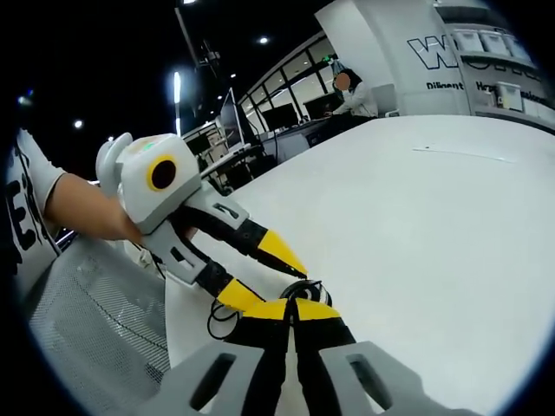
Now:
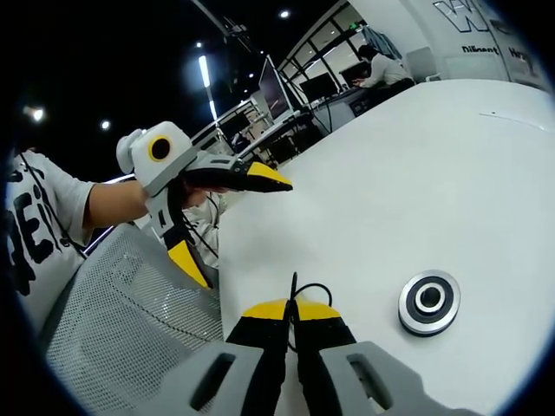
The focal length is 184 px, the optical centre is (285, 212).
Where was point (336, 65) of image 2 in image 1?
[301, 96]
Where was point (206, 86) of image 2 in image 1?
[176, 102]
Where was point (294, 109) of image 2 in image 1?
[245, 142]
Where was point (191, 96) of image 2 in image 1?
[161, 110]
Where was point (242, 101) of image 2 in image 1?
[207, 122]
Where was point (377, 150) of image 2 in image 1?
[306, 185]
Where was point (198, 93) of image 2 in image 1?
[167, 107]
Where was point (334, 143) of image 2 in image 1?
[275, 176]
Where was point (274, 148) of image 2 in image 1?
[230, 174]
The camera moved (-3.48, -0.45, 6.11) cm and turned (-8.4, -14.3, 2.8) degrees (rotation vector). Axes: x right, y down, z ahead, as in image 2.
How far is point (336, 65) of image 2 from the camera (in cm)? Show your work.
Same point in image 1: (301, 96)
Lens distortion: too large to triangulate
Depth by eye ≈ 273.9 cm
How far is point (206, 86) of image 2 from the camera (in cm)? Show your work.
Same point in image 1: (176, 102)
Lens distortion: too large to triangulate
Depth by eye ≈ 276.4 cm
